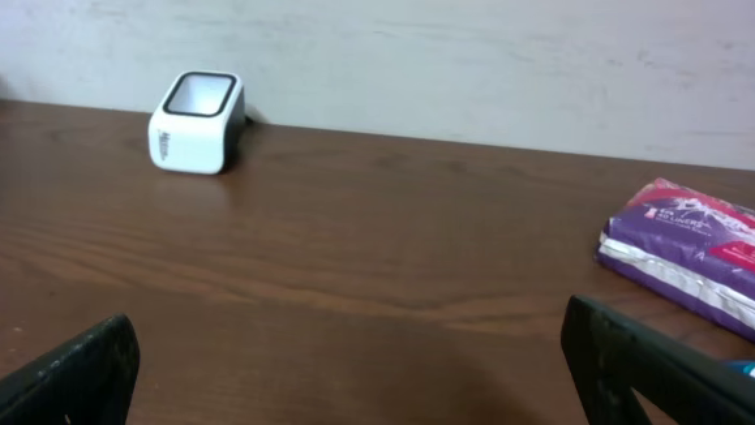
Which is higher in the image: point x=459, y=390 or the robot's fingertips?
The robot's fingertips are higher in the image.
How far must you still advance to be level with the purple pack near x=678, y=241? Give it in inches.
I'd say 8.6 inches.
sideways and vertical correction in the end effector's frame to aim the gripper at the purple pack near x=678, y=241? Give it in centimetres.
Go 27.1 centimetres to the right and 10.7 centimetres down.
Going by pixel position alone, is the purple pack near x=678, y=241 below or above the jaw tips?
The purple pack near x=678, y=241 appears above the jaw tips in the photo.
